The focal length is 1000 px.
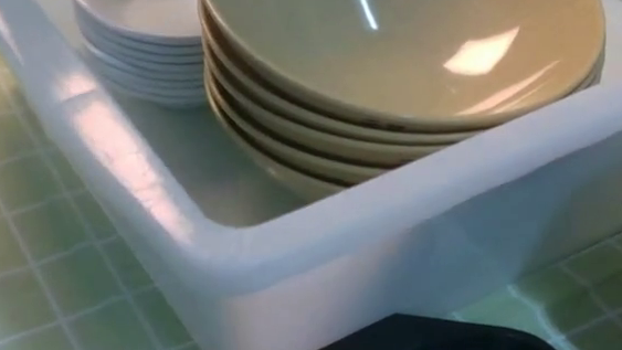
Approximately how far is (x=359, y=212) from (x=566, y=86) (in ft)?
0.54

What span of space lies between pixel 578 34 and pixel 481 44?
0.06 metres

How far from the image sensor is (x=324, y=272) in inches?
17.73

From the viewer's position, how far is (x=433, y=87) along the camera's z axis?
1.917ft

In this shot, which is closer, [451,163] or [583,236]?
[451,163]

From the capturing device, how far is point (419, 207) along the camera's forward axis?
0.42 meters

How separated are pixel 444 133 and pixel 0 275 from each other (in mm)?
283

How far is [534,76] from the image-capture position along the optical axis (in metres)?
0.54

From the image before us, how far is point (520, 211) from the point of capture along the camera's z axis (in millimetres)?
513

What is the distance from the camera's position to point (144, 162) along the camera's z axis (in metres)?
0.45

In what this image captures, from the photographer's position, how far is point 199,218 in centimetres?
41.5

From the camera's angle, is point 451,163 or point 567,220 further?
point 567,220

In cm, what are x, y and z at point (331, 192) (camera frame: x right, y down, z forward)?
(1.1, 0.9, 51.5)

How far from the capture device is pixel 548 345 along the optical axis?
1.715 ft

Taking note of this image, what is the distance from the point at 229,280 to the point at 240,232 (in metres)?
0.02

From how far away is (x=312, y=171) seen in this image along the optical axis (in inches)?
20.33

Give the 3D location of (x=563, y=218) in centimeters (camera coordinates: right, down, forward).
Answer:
(13.8, 2.4, 54.5)

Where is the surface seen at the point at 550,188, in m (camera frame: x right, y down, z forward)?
(0.123, 0.007, 0.512)

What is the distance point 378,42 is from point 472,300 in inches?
6.64

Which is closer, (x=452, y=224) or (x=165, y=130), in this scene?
(x=452, y=224)

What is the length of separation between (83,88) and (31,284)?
0.15m
